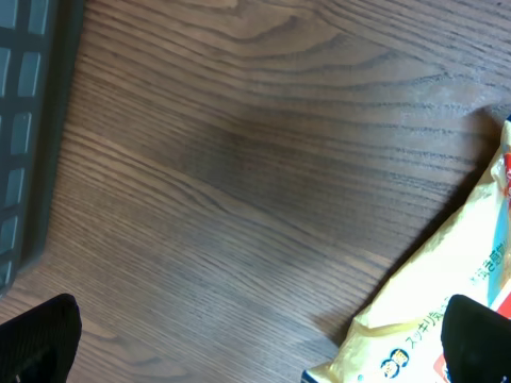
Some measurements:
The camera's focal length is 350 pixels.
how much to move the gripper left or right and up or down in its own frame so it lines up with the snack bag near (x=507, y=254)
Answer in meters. 0.135 m to the right and 0.038 m down
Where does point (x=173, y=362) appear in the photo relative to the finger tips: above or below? below
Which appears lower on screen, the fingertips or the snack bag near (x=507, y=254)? the fingertips
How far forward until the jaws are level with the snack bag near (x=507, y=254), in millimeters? 79 mm
